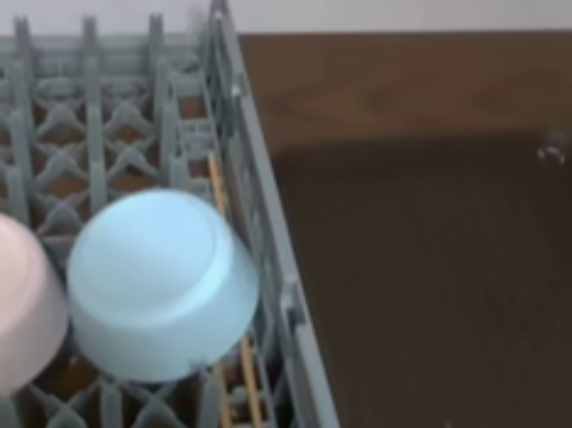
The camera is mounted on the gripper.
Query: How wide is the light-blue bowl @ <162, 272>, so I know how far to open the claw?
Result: 10.9 cm.
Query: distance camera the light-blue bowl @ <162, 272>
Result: 44.9 cm.
